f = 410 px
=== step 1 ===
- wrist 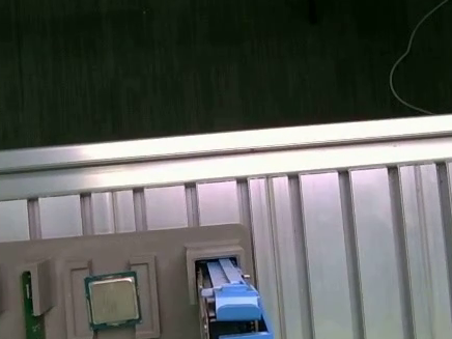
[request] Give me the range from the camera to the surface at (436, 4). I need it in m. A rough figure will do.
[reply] It's roughly 1.21 m from the lens.
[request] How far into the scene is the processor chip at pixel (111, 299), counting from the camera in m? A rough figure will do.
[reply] It's 0.28 m away.
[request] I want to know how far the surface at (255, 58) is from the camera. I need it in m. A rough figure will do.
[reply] That's 1.14 m.
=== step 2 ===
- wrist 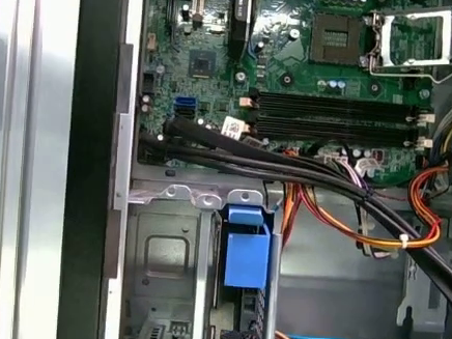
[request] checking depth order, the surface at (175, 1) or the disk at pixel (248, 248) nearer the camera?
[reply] Closer: the disk at pixel (248, 248)
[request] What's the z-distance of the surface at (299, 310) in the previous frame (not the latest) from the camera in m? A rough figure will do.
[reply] 0.31 m, roughly.
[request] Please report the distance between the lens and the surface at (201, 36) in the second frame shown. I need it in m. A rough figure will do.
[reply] 0.34 m from the camera.
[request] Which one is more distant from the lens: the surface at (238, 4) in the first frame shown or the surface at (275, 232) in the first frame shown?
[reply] The surface at (238, 4) in the first frame shown.
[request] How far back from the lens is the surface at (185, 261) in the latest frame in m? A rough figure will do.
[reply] The surface at (185, 261) in the latest frame sits about 0.35 m away.
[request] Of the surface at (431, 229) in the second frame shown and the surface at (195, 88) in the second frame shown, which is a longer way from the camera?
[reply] The surface at (195, 88) in the second frame shown is the more distant one.
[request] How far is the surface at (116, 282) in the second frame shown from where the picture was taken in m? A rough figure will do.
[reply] I'd say 0.19 m.
